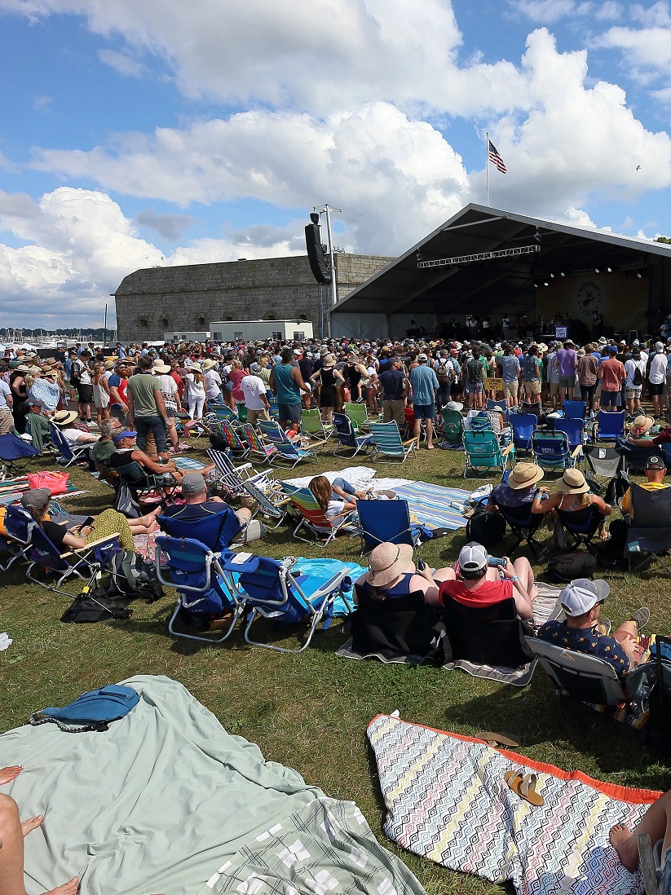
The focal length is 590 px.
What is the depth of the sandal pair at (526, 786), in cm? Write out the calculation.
Edge pixels: (505, 773), (543, 803)
Real size ≈ 22.7 cm
Size in the image = √((543 − 505)² + (803 − 773)²) = 48 px
Depth = focal length × real size / size in the image = 590 × 22.7 / 48 = 279.0 cm
